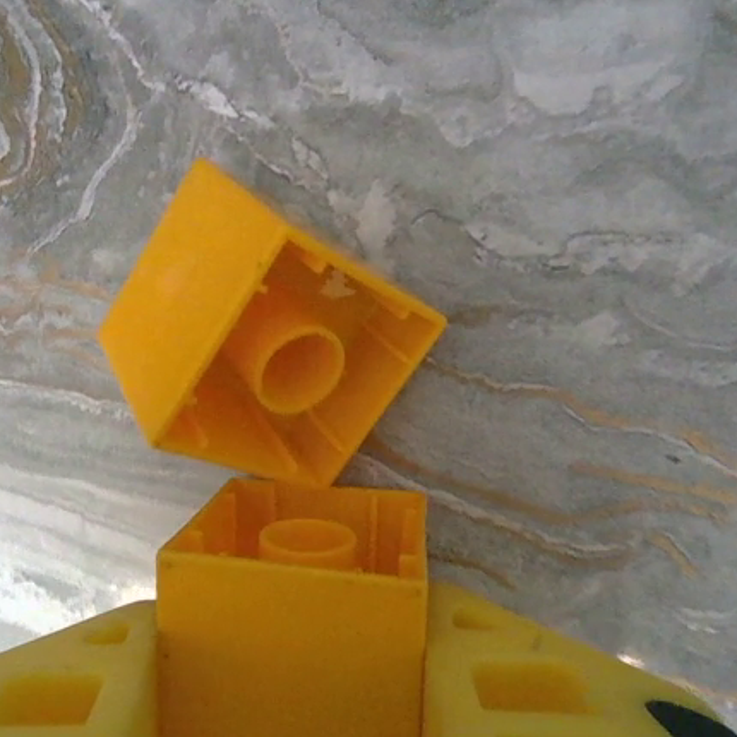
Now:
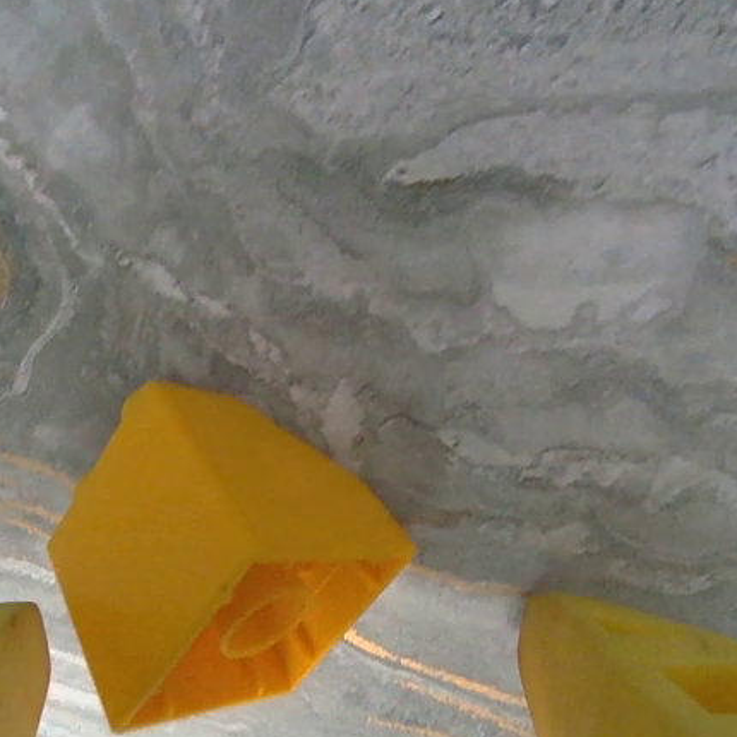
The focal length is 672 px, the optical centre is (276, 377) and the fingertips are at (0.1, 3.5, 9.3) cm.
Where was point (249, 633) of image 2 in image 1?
[280, 376]
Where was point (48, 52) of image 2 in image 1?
out of view
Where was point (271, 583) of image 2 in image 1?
[303, 305]
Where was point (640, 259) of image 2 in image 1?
[650, 39]
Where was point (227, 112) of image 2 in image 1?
out of view
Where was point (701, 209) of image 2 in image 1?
out of view
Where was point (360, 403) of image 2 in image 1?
[393, 202]
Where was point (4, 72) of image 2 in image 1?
out of view
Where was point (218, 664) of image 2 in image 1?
[250, 409]
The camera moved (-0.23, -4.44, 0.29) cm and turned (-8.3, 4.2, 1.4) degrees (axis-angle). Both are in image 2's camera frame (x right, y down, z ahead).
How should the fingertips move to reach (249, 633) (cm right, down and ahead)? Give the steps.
Same point in image 1: (280, 376)
Lens distortion: small
Corrected for the turn = (280, 376) rotated by (8.3, -4.2, -1.4) degrees = (229, 278)
Shift in y = 278 - 633 = -355 px
Pixels from centre = 278 - 377 = -99 px
Depth = (focal length * move down - pixels from centre * move ahead) / shift = (672 * (-4.44) - (-99) * 0.29) / (-355) = (-2983.68 - (-28.71)) / (-355) = -2954.97 / (-355) = 8.3 cm
Right of the camera = (x - centre x) * depth / focal length = (249 - 276) * 8.3 / 672 = -0.3 cm
Down from the camera = (y - centre y) * depth / focal length = (633 - 377) * 8.3 / 672 = 3.2 cm
From the fingertips = (right, down, depth) - fingertips = (-0.3, 3.2, 8.3) - (0.1, 3.5, 9.3) = (-0.4, -0.3, -1.0) cm
Would the fingertips close on that exact spot? yes
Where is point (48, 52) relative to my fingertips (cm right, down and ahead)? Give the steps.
Same point in image 1: out of view, so can't triangulate
Depth ≈ 8.8 cm
Right of the camera = (x - centre x) * depth / focal length = (48 - 276) * 8.8 / 672 = -3.0 cm
Down from the camera = (y - centre y) * depth / focal length = (52 - 377) * 8.8 / 672 = -4.3 cm
From the fingertips = (right, down, depth) - fingertips = (-3.0, -4.3, 8.8) - (0.1, 3.5, 9.3) = (-3.1, -7.8, -0.5) cm
Would the fingertips close on that exact spot? no
